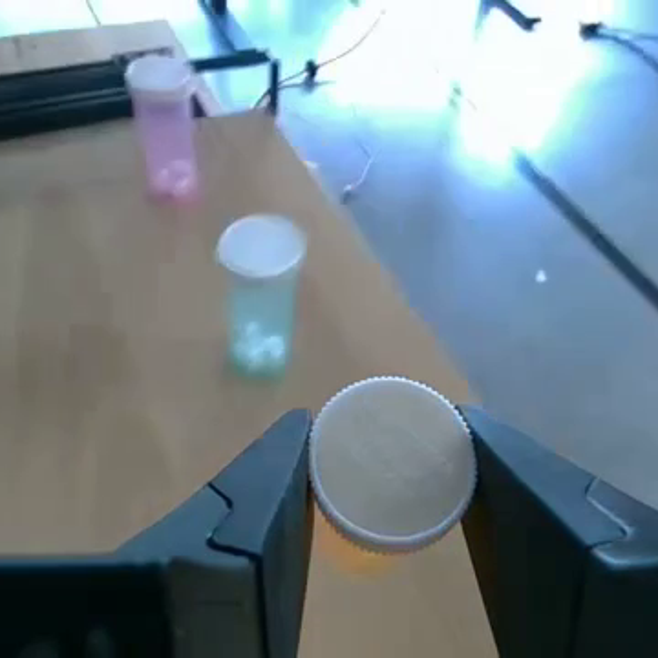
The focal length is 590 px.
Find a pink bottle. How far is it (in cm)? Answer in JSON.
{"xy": [158, 72], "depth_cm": 24.3}
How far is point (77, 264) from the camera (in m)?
0.251
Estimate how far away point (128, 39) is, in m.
0.632
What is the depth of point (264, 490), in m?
0.072
